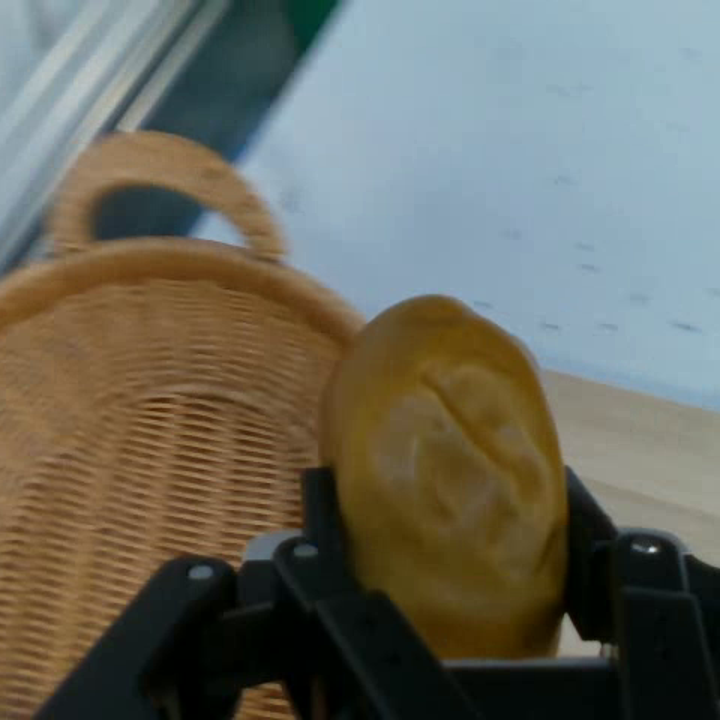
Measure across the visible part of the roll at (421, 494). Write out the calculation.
Actual size ≈ 4.0 cm
Edge pixels: (343, 519), (559, 451)
Apparent size = √((559 - 343)² + (519 - 451)²) = 226 px
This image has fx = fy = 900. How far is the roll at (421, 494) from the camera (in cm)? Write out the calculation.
Distance = focal length × actual size / apparent size = 900 × 4.0 / 226 = 15.9 cm
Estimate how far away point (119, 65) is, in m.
0.553
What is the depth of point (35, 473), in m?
0.429
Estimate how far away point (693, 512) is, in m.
0.375
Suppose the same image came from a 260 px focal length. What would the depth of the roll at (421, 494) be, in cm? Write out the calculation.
Distance = focal length × actual size / apparent size = 260 × 4.0 / 226 = 4.6 cm
